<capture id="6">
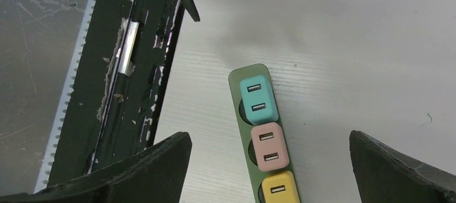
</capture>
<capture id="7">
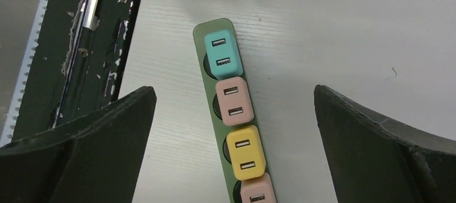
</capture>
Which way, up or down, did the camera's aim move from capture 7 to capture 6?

up

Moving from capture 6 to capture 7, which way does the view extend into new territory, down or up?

down

